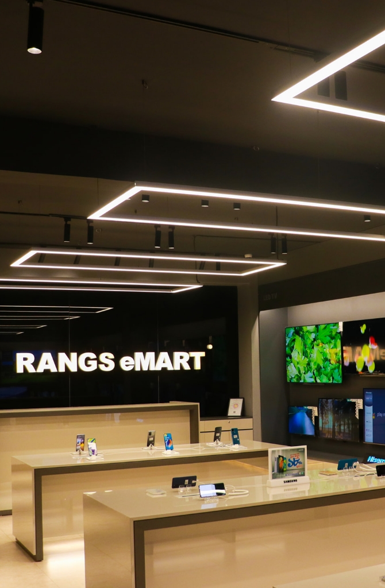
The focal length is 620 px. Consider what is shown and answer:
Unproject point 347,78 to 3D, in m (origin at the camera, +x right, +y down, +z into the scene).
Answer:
(1.09, -1.50, 4.36)

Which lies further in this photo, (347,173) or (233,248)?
(233,248)

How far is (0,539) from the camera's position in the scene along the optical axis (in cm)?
660

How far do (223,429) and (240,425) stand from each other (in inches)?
16.3

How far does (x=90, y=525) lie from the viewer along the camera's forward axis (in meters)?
4.14

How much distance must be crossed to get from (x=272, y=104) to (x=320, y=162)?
153 centimetres

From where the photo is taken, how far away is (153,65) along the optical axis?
409 cm

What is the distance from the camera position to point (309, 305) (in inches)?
398

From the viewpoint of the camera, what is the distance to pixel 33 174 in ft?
16.2

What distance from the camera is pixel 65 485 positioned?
6.42 m

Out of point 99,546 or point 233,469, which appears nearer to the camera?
point 99,546

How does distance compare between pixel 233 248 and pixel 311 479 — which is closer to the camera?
pixel 311 479

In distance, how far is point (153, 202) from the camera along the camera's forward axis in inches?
262

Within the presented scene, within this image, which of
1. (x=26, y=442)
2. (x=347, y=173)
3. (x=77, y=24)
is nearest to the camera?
(x=77, y=24)

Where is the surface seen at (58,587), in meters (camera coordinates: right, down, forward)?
(-1.08, 2.36, 5.00)

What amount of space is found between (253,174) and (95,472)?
11.1 feet

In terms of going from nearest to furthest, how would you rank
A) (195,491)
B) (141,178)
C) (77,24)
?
(77,24)
(195,491)
(141,178)

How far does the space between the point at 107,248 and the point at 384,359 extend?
14.2ft

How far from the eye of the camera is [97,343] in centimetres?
1013

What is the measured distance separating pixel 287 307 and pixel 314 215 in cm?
305

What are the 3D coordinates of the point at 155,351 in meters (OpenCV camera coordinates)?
(-0.63, 0.97, 10.61)

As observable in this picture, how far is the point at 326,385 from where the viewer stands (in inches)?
376

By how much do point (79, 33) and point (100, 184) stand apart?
1691mm
